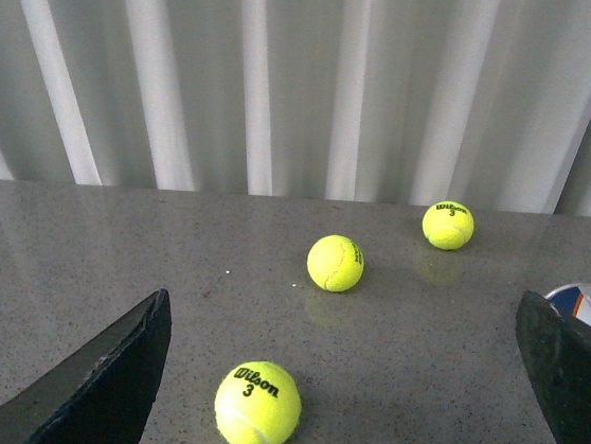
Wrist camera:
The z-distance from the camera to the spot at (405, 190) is 28.2 inches.
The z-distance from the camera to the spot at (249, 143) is 26.8 inches.
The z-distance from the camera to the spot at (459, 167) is 26.5 inches.
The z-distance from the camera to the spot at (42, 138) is 28.1 inches.
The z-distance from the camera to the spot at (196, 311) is 18.7 inches.
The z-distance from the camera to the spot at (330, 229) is 25.1 inches.
